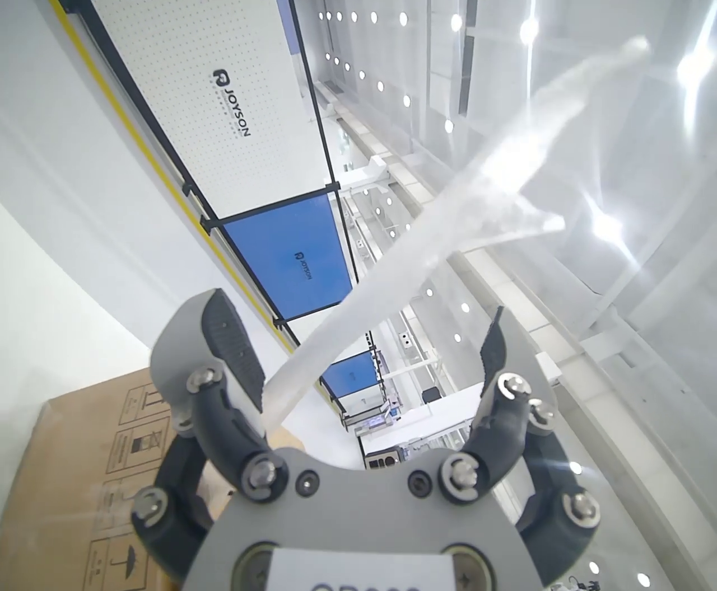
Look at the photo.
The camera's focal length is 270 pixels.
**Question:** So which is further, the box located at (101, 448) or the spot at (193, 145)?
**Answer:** The spot at (193, 145).

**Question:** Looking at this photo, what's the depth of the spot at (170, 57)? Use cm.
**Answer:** 139.7 cm.

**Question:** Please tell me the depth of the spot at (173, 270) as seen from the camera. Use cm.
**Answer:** 156.3 cm.

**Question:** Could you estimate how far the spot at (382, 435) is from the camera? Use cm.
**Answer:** 518.4 cm.

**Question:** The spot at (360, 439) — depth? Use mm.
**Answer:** 5271 mm.

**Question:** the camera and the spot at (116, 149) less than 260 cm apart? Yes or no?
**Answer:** Yes.

